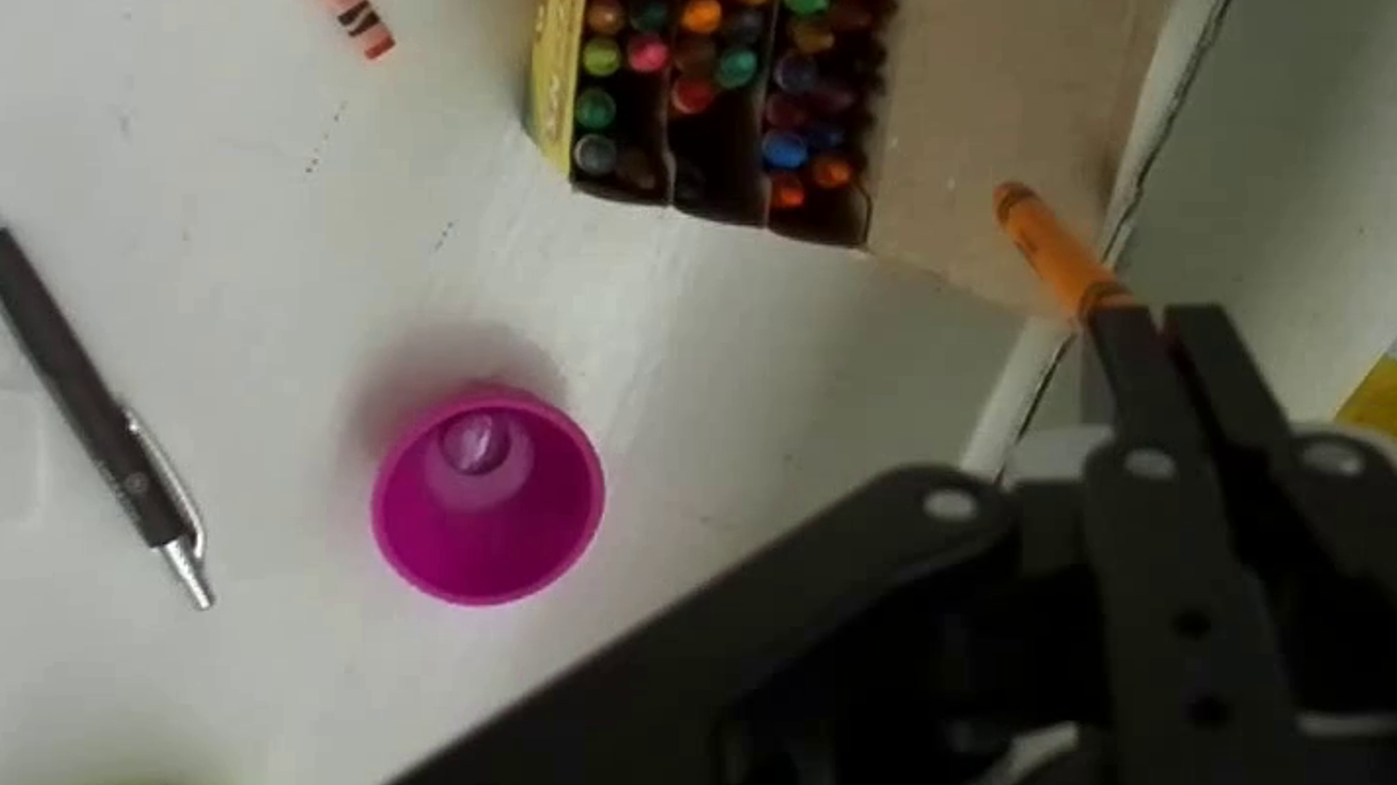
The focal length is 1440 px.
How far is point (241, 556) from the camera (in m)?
0.390
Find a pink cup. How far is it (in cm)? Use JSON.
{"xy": [486, 496], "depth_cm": 40.7}
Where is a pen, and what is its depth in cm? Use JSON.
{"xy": [67, 380], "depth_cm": 35.8}
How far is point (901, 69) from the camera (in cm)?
29.3
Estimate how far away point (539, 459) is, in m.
0.408
